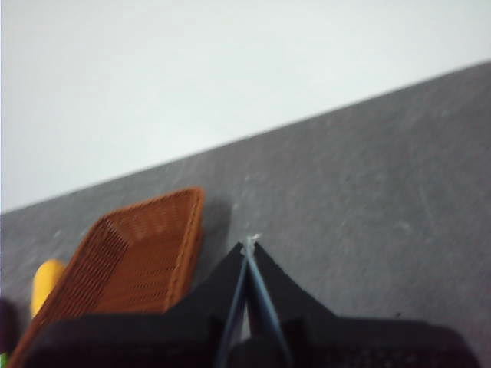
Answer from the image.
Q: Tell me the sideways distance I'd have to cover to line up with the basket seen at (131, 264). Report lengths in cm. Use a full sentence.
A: With respect to the gripper tips, the lateral displacement of the basket seen at (131, 264) is 18.1 centimeters to the left.
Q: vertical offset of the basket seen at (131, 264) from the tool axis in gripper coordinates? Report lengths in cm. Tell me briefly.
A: Move 23.5 centimeters down.
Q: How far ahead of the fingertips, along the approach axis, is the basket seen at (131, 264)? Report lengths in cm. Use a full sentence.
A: Ignoring sideways offset, the basket seen at (131, 264) is ahead of the fingertips along the gripper's axis by 33.1 centimeters.
